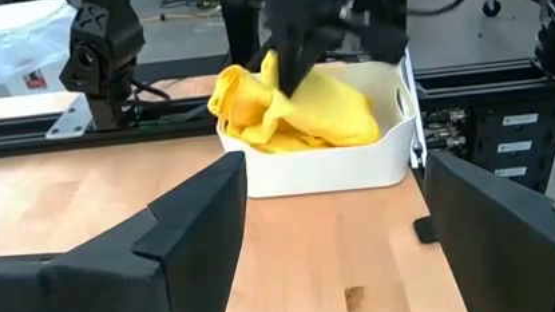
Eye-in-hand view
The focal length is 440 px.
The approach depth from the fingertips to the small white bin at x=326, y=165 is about 0.278 m.
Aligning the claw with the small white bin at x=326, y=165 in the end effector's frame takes 0.018 m to the right and 0.143 m down.
